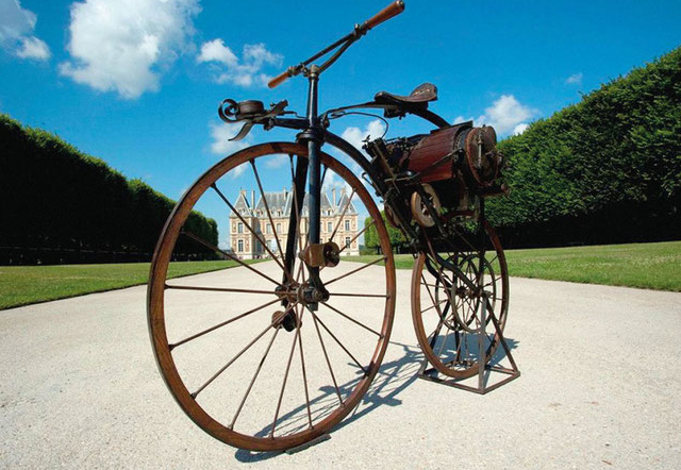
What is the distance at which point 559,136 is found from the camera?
28.6 metres

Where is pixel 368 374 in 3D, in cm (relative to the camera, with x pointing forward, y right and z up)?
(253, 18, -91)

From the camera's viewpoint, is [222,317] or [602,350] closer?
[602,350]

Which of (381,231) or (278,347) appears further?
(278,347)

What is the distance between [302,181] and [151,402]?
6.53ft

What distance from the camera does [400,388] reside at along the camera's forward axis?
3.13m

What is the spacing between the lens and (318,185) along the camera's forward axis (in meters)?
2.25

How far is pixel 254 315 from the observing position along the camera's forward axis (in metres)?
6.79

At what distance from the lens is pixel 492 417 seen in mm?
2524

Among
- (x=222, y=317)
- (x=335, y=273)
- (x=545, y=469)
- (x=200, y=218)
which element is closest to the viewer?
(x=545, y=469)

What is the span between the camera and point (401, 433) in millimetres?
2330

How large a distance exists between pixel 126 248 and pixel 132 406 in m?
40.5

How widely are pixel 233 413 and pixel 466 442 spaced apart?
1522mm

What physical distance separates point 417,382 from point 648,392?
1701 mm

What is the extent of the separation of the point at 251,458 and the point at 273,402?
2.52ft

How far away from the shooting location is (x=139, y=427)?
2.45m

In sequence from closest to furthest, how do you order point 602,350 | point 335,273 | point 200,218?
point 602,350, point 335,273, point 200,218

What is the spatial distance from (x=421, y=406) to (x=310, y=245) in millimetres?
1460

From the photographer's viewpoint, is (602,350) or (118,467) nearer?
(118,467)

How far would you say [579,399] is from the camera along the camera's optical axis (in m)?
2.78

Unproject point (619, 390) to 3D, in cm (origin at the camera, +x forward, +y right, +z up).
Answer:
(293, 213, -119)

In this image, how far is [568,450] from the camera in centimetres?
207

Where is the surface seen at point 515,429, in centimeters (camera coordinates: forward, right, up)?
(234, 106, -117)
